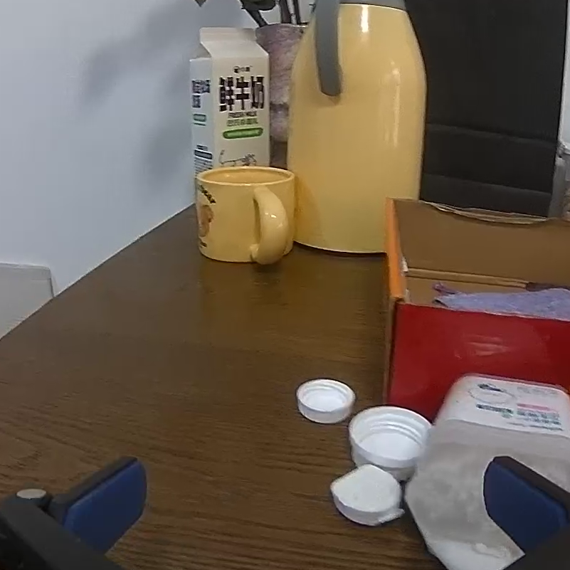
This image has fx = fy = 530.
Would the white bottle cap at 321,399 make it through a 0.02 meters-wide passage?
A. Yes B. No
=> B
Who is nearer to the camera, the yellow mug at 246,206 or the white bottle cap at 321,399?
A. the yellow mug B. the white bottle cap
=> B
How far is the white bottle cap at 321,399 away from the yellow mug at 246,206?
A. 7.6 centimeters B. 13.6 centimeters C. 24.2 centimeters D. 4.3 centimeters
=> C
